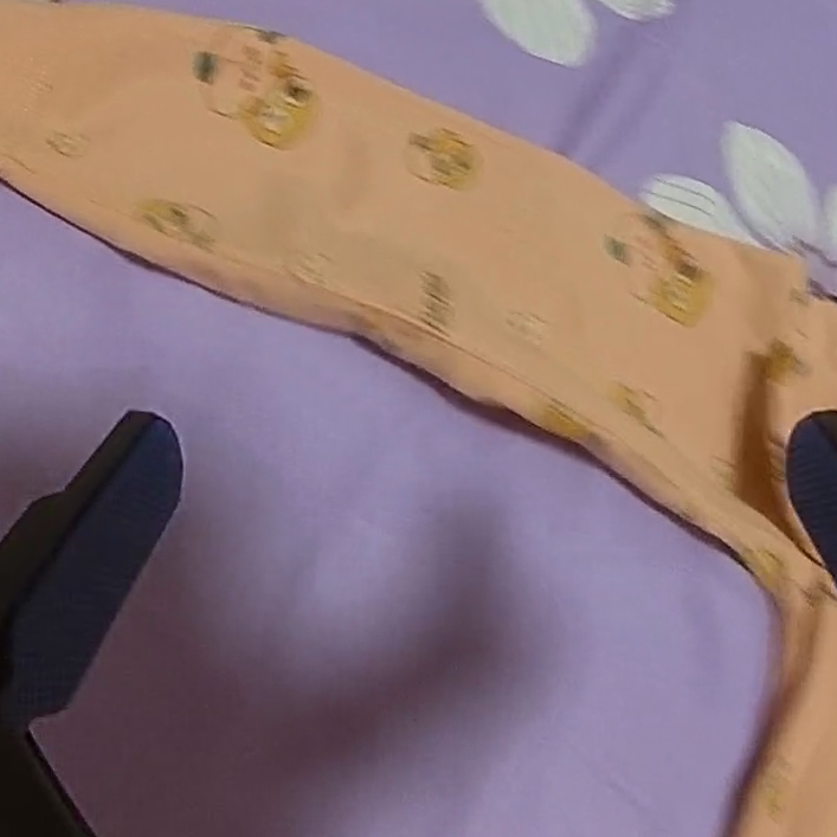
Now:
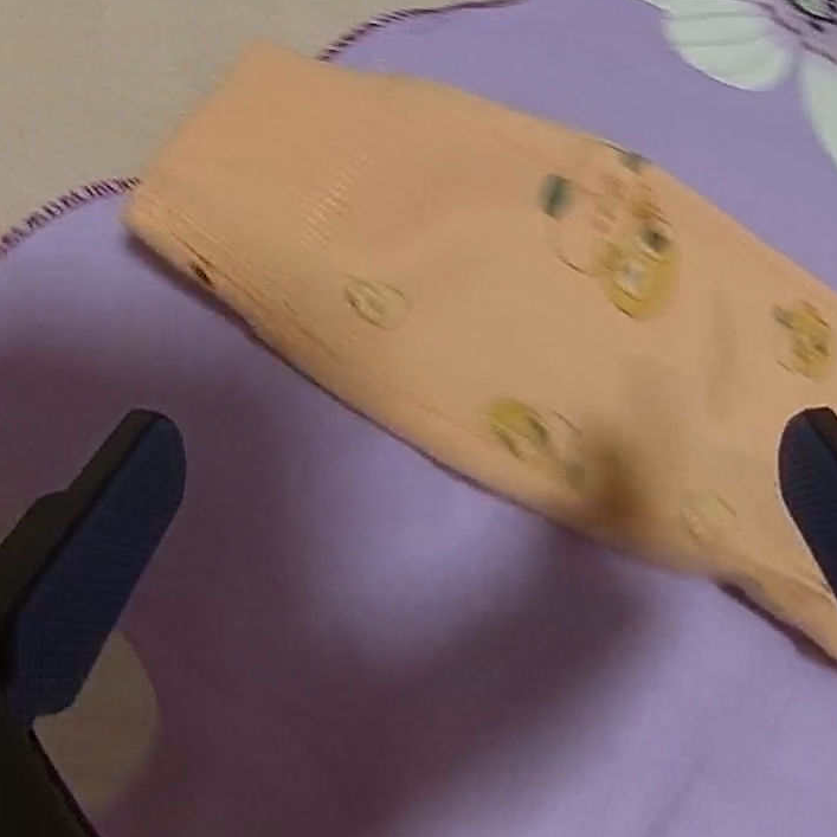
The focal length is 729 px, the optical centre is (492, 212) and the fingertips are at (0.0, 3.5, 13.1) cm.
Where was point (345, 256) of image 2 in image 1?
[49, 118]
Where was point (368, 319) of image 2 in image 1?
[63, 153]
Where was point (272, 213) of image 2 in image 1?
[0, 96]
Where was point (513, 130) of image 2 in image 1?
[172, 26]
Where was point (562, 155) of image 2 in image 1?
[209, 38]
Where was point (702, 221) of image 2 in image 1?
[339, 76]
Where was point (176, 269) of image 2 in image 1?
out of view
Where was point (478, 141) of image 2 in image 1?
[145, 36]
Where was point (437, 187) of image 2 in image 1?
[114, 69]
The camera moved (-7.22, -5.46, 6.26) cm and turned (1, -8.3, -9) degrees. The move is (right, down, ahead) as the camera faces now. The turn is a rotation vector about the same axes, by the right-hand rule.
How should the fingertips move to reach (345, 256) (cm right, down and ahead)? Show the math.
Match in image 1: (49, 118)
Lens distortion: too large to triangulate
Depth by eye ≈ 15.1 cm
Right of the camera = (x − centre x) × depth ÷ focal length = (345 − 492) × 15.1 ÷ 729 = -3.0 cm
Down from the camera = (y − centre y) × depth ÷ focal length = (256 − 212) × 15.1 ÷ 729 = 0.9 cm
From the fingertips = (right, down, depth) − fingertips = (-3.0, 0.9, 15.1) − (0.0, 3.5, 13.1) = (-3.0, -2.6, 2.0) cm
Between the fingers? no
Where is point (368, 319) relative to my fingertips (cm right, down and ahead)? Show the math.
Match in image 1: (63, 153)
Lens distortion: too large to triangulate
Depth by eye ≈ 14.9 cm
Right of the camera = (x − centre x) × depth ÷ focal length = (368 − 492) × 14.9 ÷ 729 = -2.5 cm
Down from the camera = (y − centre y) × depth ÷ focal length = (319 − 212) × 14.9 ÷ 729 = 2.2 cm
From the fingertips = (right, down, depth) − fingertips = (-2.5, 2.2, 14.9) − (0.0, 3.5, 13.1) = (-2.5, -1.3, 1.8) cm
Between the fingers? no
